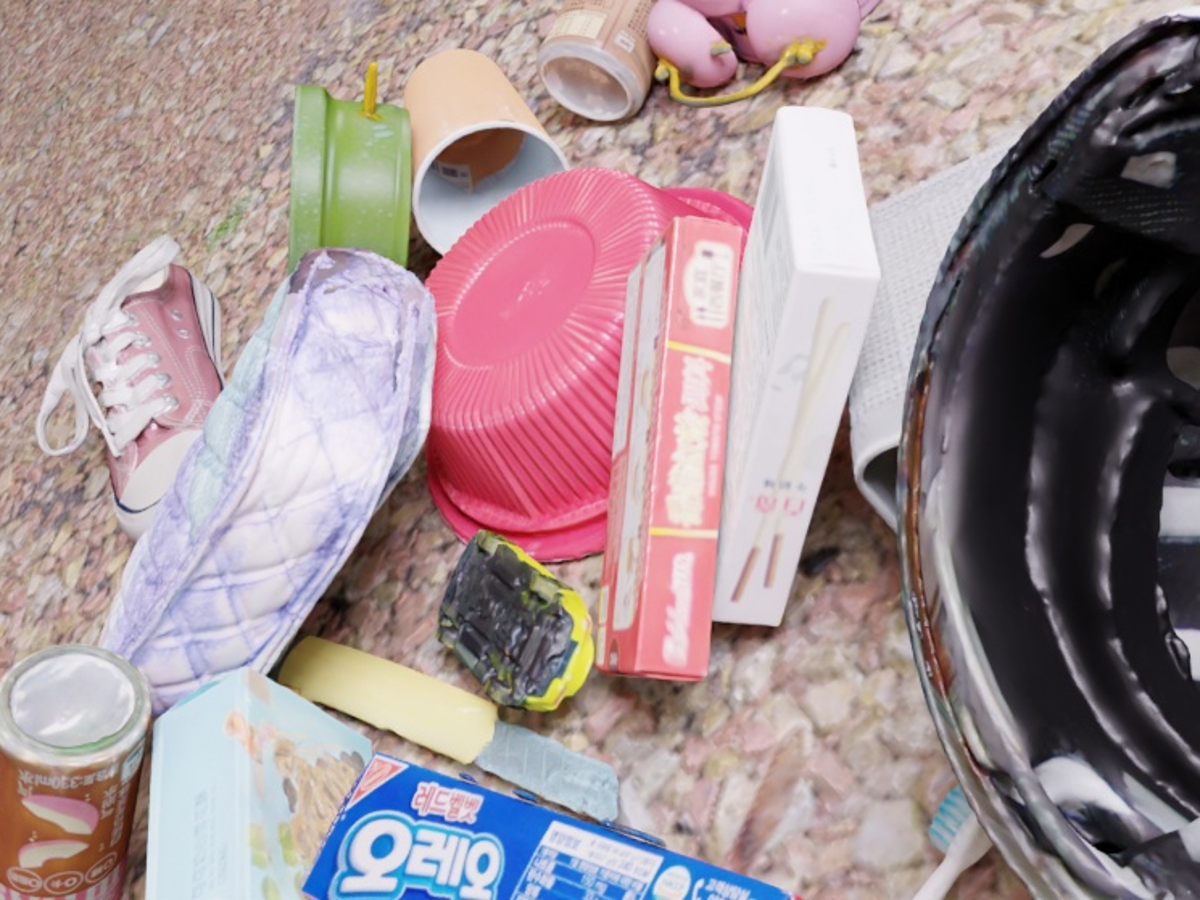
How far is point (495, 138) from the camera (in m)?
0.718
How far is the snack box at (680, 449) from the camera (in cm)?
51.4
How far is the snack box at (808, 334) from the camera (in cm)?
48.4
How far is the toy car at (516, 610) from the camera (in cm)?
56.4
